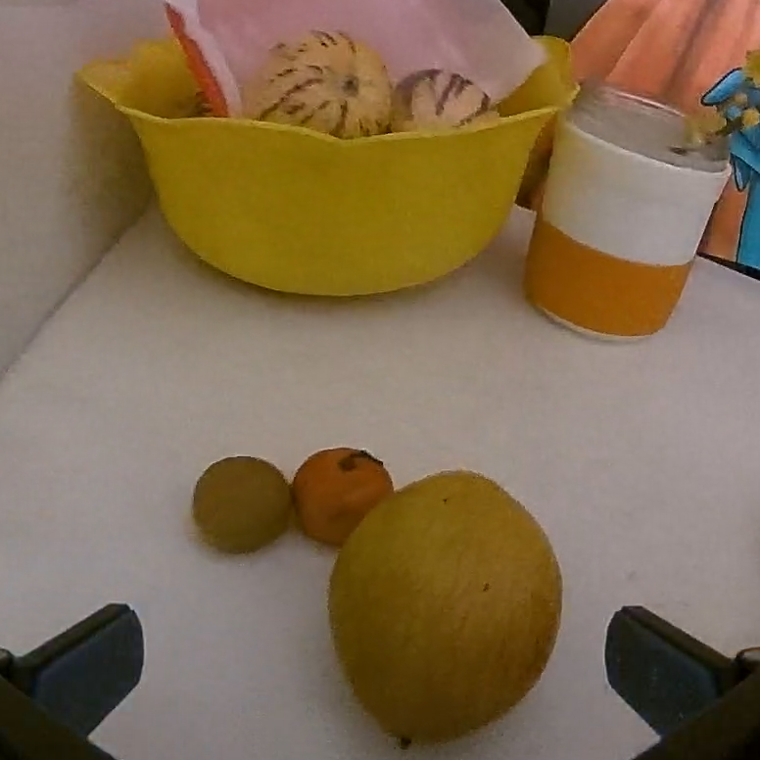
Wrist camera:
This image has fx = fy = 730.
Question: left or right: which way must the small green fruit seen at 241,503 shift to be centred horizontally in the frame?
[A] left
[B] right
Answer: B

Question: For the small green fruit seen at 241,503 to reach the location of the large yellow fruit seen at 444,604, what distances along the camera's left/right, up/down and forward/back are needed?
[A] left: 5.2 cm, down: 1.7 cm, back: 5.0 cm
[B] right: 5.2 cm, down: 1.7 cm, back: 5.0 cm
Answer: B

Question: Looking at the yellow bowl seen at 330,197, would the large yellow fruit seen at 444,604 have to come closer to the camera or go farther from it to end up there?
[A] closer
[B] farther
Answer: B

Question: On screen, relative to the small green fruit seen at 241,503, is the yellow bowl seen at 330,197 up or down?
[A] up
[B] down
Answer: A

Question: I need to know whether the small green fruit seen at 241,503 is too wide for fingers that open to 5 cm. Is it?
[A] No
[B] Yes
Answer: A

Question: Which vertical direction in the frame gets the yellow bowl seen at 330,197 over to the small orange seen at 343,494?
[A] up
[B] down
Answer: B

